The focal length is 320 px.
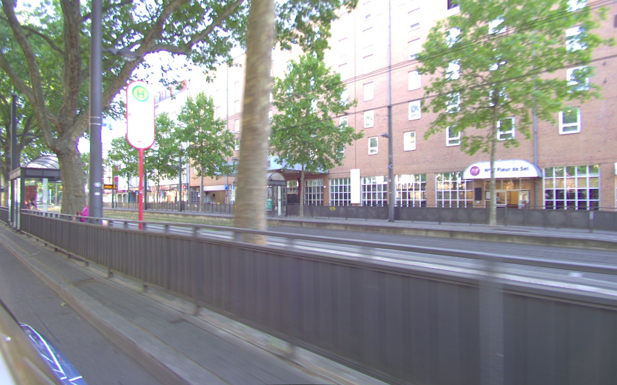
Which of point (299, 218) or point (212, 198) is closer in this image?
point (299, 218)

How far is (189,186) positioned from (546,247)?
54.7 meters

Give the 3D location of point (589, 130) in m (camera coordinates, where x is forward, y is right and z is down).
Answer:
(21.59, 19.24, -4.00)

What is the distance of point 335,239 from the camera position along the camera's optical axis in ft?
41.7

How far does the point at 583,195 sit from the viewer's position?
26.2m

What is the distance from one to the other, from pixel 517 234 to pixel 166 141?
36.9m

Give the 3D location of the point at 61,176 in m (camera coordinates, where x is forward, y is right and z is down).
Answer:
(13.77, -10.39, -0.61)

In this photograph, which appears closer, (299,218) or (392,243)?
(392,243)

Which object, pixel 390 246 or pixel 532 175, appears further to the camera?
pixel 532 175

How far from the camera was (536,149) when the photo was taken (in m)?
23.5

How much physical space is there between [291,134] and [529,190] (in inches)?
761

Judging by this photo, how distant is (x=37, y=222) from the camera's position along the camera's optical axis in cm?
1007

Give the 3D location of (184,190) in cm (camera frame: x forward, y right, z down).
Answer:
(5801, -2147, -17)

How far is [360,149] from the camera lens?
110ft

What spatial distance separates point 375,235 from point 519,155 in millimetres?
17354

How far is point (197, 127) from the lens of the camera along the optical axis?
99.6 ft

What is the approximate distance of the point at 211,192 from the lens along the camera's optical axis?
5253 cm

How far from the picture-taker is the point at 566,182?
2254 cm

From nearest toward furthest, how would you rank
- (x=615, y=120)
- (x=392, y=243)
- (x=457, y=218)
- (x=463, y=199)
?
(x=392, y=243) < (x=457, y=218) < (x=615, y=120) < (x=463, y=199)

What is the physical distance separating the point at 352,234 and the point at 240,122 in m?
11.4

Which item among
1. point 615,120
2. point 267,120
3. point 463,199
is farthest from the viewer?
point 463,199

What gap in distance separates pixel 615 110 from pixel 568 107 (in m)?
15.6

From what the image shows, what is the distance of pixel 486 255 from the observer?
28.9 feet
